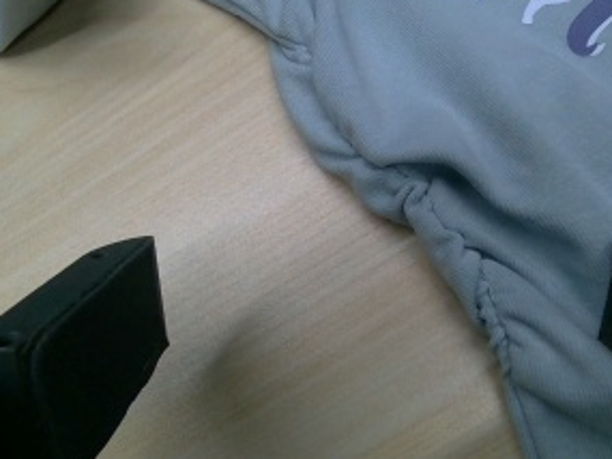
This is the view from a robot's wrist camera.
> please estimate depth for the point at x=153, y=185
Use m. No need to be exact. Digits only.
0.13
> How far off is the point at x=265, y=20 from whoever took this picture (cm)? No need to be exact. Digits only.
13
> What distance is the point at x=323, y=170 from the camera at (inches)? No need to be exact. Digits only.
5
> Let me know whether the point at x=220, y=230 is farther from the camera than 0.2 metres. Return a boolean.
false
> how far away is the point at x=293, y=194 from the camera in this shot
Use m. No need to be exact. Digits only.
0.12
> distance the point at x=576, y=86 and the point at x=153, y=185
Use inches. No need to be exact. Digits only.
4
